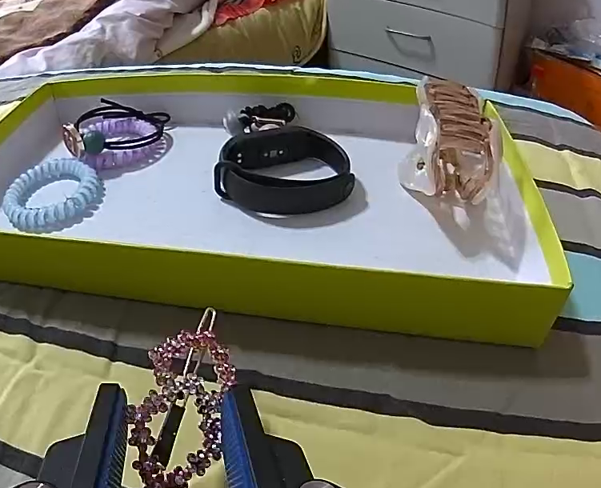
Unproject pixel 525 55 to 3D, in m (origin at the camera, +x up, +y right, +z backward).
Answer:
(0.447, 0.569, -1.048)

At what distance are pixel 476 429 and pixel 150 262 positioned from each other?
0.128m

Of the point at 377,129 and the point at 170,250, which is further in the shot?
the point at 377,129

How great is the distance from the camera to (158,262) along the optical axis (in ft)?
0.546

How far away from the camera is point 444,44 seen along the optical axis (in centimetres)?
90.5

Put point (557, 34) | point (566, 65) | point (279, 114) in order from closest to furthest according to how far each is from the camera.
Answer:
point (279, 114), point (566, 65), point (557, 34)

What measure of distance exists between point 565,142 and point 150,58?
621 millimetres

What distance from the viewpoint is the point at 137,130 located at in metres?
0.278

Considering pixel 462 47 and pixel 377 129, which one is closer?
pixel 377 129

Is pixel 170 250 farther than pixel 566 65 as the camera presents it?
No

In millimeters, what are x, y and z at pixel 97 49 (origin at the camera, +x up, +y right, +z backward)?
(278, -267, -608)

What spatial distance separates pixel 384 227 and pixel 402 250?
0.051ft

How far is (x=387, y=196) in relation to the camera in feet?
0.797

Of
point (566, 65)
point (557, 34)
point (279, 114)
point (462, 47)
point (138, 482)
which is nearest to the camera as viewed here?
point (138, 482)

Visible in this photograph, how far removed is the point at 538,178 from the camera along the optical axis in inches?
10.61

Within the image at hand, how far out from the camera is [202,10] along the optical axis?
0.842m

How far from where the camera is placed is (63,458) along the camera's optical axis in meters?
0.082

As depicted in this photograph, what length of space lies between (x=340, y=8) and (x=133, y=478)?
1033mm

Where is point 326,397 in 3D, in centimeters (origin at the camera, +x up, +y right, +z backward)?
(-5.0, 1.0, -16.0)

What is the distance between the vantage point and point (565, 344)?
0.181 m

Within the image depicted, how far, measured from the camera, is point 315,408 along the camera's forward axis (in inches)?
6.14

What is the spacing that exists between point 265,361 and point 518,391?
9.6 cm

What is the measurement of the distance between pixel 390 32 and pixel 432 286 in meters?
0.924
